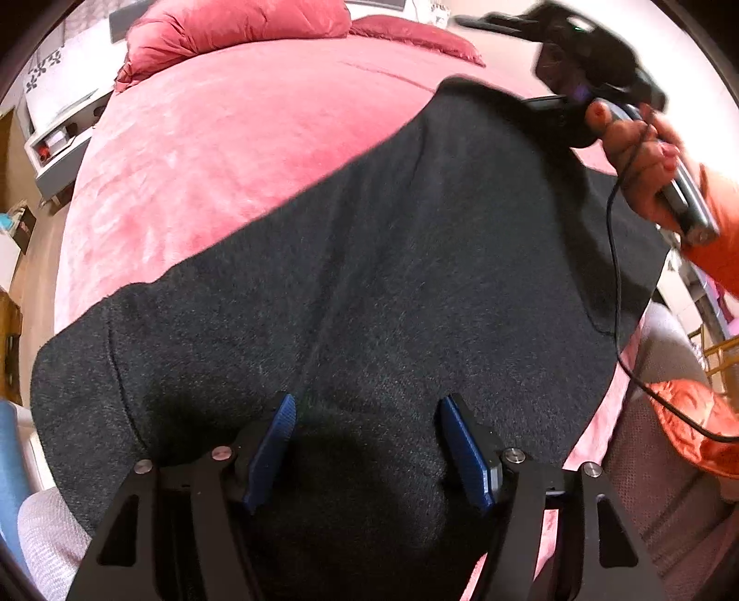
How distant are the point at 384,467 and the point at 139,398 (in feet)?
0.370

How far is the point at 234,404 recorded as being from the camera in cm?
10.8

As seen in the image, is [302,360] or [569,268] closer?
[302,360]

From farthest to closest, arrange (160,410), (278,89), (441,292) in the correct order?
1. (278,89)
2. (441,292)
3. (160,410)

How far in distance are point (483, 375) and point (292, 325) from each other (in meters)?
0.097

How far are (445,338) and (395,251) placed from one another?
0.052 meters

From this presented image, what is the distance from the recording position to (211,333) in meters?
0.116

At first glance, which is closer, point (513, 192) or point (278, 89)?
point (513, 192)

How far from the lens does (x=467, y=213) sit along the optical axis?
0.528ft

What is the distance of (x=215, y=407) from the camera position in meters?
0.106

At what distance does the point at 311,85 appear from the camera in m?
0.293

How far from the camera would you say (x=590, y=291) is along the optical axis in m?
0.163

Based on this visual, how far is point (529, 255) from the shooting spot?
16.2 cm

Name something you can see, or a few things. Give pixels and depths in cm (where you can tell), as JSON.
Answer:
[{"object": "black cable", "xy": [618, 298]}, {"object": "large dark grey garment", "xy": [393, 277], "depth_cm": 14.1}, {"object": "white nightstand", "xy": [55, 138]}, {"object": "orange cloth", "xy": [693, 416]}, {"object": "pink bed cover", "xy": [221, 153]}]

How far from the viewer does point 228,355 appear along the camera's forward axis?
11.5 cm

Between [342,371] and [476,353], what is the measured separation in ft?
0.226

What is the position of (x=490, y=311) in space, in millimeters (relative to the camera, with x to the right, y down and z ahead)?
(70, -5, 145)

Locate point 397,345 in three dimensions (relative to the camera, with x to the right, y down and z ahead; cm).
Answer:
(1.6, 1.2, 13.1)
